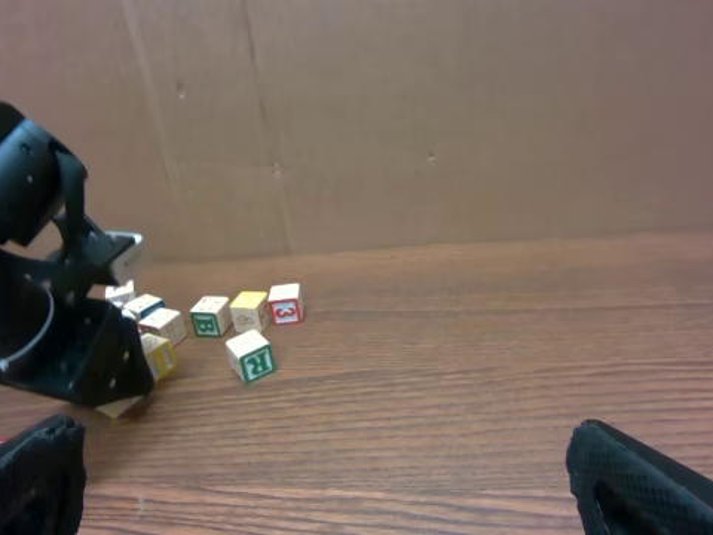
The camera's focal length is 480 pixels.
[INFO] lens-to-point at (299, 100) distance: 564 millimetres
[INFO] camera range to the point at (299, 503): 299 millimetres
[INFO] distant one of the point at (450, 278), the point at (642, 440): The point at (450, 278)
